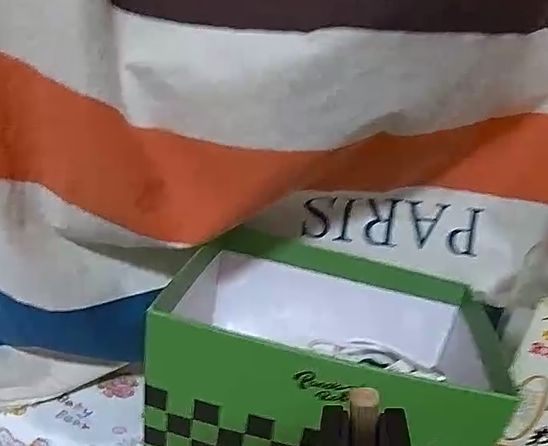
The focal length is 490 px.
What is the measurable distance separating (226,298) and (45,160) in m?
0.16

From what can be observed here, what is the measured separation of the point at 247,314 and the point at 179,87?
168mm

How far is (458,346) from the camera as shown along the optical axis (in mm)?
291

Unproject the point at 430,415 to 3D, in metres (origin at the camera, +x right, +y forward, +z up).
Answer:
(0.068, 0.198, -0.085)

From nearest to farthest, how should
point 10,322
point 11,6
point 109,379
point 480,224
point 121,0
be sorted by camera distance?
point 11,6, point 121,0, point 10,322, point 480,224, point 109,379

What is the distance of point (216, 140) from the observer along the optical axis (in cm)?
25.5

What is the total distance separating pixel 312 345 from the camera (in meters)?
0.33

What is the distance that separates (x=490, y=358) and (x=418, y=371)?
0.09m

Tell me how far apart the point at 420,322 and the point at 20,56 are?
0.973 feet

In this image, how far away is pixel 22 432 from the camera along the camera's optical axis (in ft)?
0.93

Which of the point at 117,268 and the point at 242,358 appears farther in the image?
the point at 117,268

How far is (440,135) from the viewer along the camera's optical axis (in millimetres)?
276

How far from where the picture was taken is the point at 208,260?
31.1cm

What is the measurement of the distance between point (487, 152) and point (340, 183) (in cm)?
10.2

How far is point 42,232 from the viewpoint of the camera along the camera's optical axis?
0.27 meters

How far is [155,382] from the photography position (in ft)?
0.72

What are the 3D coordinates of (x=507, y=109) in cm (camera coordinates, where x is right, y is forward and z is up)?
(14.2, 27.8, 7.5)

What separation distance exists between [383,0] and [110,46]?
0.14m

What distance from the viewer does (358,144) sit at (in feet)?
0.85

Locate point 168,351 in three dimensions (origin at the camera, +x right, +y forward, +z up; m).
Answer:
(-0.048, 0.212, -0.056)

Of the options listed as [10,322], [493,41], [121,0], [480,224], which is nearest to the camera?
[493,41]

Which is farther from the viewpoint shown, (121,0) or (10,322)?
(10,322)

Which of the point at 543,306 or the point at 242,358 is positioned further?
the point at 543,306
